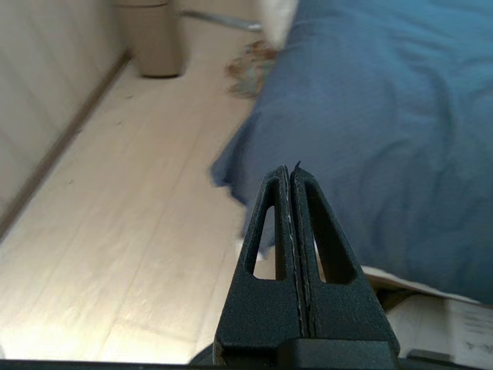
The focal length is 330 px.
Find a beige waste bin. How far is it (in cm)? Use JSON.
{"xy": [150, 38], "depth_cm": 91.6}
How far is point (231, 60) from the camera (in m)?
1.07
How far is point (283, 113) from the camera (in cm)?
34.8
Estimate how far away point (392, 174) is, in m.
0.33
